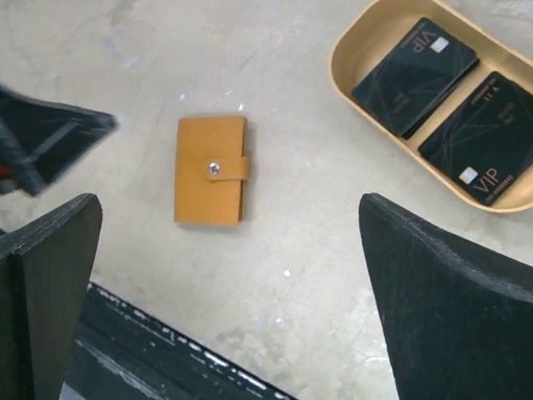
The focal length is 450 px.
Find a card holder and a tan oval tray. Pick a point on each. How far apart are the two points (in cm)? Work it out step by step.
Card holder: at (211, 136), depth ≈ 43.8 cm
Tan oval tray: at (398, 8), depth ≈ 37.0 cm
Offset across the image ≈ 18.7 cm
Depth offset = 43.8 - 37.0 = 6.8 cm
Distance = sqrt(offset across the image^2 + depth offset^2) = sqrt(18.7^2 + 6.8^2) = 19.9 cm
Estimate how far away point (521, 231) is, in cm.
33.4
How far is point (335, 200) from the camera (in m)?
0.40
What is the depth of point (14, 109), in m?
0.29
